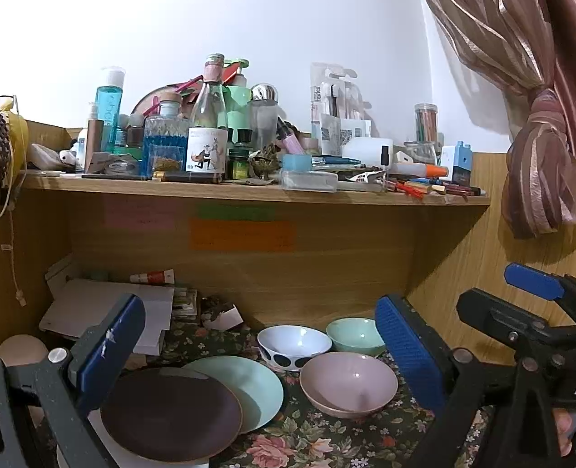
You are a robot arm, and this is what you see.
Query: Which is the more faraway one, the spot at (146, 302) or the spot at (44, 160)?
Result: The spot at (146, 302) is the more distant one.
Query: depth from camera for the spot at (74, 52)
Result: Maybe 14.2 in.
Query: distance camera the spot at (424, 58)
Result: Depth: 22.3 in.
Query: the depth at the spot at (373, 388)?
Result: Looks like 16.2 in.
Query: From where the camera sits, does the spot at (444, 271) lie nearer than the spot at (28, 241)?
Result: nope
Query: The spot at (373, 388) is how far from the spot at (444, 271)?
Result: 11.7 in or so.
